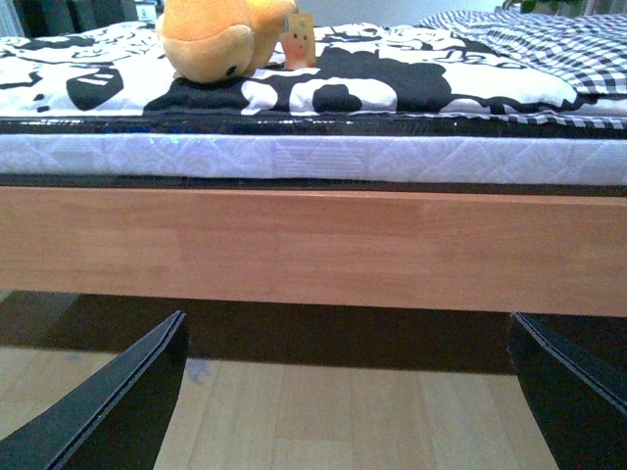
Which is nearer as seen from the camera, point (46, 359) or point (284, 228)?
point (284, 228)

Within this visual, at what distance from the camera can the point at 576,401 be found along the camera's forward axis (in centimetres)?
7.7

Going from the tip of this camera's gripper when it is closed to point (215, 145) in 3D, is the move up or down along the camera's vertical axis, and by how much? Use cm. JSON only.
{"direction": "up", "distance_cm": 12.5}

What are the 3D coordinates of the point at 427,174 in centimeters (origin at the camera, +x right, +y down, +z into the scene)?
(12.8, -7.2, 43.7)

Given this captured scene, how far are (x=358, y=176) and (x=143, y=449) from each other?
1.274ft

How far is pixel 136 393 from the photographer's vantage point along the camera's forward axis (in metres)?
0.07

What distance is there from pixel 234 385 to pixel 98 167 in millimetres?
445

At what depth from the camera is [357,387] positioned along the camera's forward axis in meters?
0.70

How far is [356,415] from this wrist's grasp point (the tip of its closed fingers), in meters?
0.62

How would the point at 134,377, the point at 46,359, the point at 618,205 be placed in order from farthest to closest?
the point at 46,359 → the point at 618,205 → the point at 134,377

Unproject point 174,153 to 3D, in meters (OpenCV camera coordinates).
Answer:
(-0.154, -0.096, 0.433)

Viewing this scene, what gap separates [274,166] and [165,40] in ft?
0.61

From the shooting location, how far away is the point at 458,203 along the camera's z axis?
422 mm

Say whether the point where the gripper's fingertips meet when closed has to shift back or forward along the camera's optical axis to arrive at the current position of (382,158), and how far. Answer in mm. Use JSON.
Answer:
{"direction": "forward", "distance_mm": 327}

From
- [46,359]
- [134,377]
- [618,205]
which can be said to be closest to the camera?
[134,377]

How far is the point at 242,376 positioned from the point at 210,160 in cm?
44.8

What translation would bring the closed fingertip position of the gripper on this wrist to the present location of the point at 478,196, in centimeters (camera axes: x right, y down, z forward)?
(17.5, -7.0, 33.1)

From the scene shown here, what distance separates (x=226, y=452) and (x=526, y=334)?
24.51 inches

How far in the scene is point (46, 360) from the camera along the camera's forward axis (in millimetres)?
747

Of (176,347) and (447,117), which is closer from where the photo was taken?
(176,347)

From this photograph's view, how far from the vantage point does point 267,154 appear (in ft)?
1.41

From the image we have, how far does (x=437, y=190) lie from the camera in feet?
1.46

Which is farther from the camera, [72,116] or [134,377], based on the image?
[72,116]

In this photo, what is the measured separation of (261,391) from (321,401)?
0.363 feet

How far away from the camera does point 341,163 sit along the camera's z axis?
1.417 feet

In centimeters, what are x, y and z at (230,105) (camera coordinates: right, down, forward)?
(-9.3, -15.1, 43.9)

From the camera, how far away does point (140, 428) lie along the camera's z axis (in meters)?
0.08
